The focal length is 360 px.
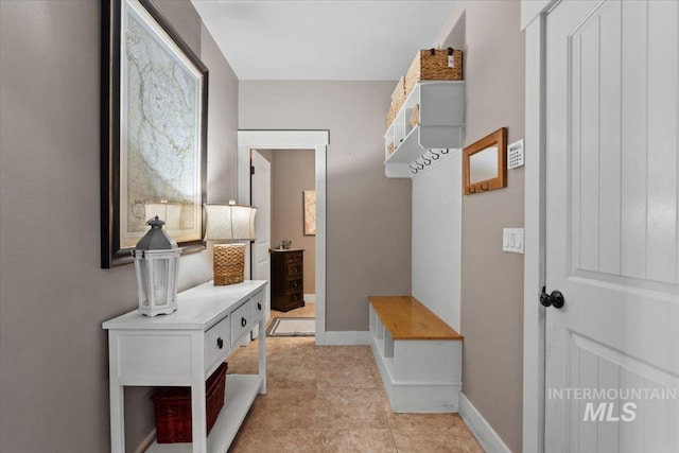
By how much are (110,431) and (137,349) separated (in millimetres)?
377

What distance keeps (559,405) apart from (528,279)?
47 cm

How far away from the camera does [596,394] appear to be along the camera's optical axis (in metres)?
1.15

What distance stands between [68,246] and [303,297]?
14.0 ft

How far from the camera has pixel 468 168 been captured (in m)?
2.12

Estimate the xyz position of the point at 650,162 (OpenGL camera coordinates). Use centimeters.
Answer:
(83, 17, -95)

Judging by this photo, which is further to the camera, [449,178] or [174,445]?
[449,178]

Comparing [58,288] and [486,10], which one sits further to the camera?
[486,10]

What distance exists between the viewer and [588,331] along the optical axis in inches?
46.1

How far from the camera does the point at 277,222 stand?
5.62 m

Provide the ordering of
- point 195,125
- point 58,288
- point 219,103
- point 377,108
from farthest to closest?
point 377,108, point 219,103, point 195,125, point 58,288

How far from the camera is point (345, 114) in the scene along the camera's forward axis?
355cm

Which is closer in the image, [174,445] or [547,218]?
[547,218]

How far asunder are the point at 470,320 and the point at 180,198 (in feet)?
6.11

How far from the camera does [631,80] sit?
39.8 inches

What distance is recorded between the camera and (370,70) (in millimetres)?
3355

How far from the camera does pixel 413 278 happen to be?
3498 millimetres

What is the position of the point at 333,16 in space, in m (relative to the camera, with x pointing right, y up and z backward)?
(-0.04, 1.49, -2.53)

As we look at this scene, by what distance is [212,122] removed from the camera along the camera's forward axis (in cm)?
283

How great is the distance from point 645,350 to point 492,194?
38.8 inches

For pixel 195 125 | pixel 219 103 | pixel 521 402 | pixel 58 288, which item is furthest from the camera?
pixel 219 103

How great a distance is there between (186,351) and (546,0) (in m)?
1.95

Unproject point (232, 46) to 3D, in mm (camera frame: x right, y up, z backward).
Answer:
(-879, 1487, -2938)
